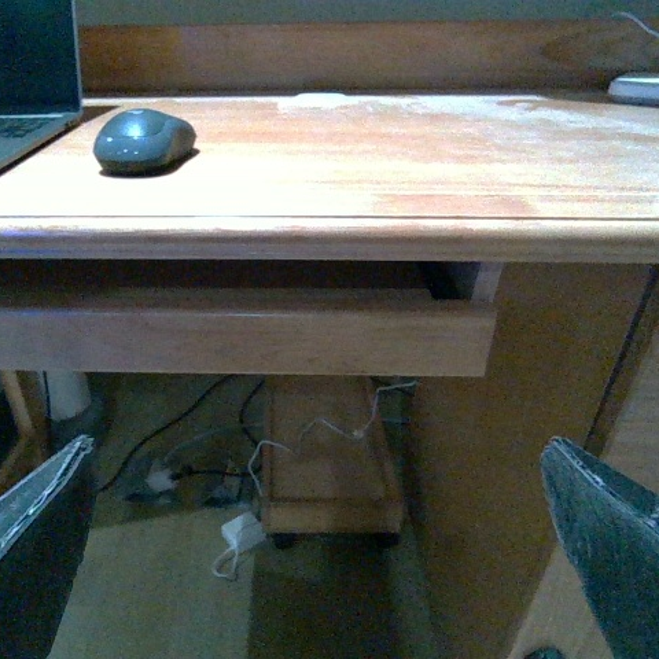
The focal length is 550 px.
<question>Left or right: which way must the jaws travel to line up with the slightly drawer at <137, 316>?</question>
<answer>left</answer>
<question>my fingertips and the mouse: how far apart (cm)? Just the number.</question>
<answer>33.0</answer>
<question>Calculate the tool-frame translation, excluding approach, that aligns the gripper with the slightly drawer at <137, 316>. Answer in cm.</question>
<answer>9.3 left; 9.4 down</answer>
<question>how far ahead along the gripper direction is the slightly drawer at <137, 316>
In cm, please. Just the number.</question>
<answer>23.1</answer>
